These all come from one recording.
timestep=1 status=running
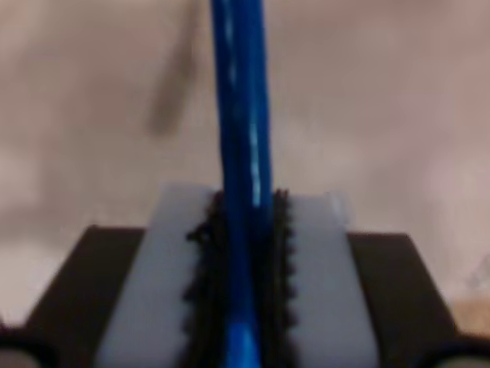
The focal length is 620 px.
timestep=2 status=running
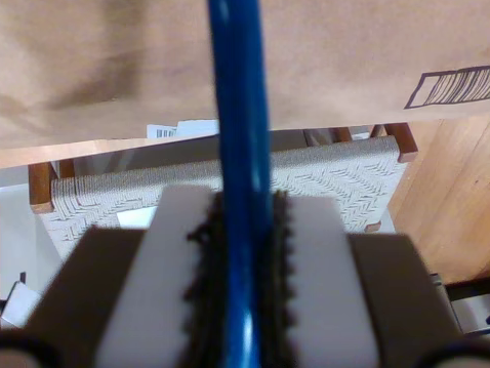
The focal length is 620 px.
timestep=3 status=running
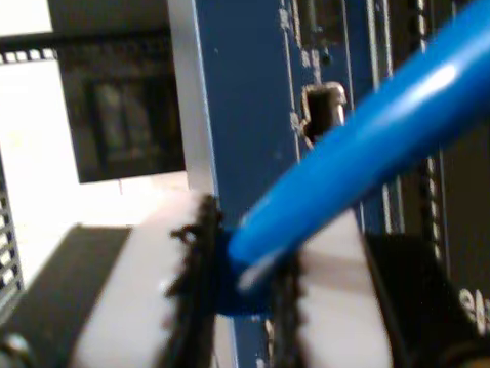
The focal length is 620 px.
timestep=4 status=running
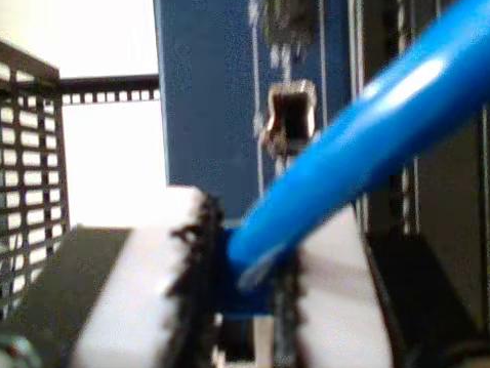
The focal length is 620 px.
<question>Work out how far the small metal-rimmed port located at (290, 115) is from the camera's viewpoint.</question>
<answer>16 cm.</answer>
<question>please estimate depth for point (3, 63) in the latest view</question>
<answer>45 cm.</answer>
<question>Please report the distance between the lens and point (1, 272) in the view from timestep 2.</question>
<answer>160 cm.</answer>
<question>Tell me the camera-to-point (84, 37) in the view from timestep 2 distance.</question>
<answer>34 cm.</answer>
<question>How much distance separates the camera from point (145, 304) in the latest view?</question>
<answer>7 cm.</answer>
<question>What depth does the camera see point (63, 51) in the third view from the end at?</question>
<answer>34 cm.</answer>
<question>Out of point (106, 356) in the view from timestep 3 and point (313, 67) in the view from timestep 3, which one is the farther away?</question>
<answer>Point (313, 67) in the view from timestep 3.</answer>
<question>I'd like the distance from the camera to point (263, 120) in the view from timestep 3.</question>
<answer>17 cm.</answer>
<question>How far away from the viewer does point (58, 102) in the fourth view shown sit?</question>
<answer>57 cm.</answer>
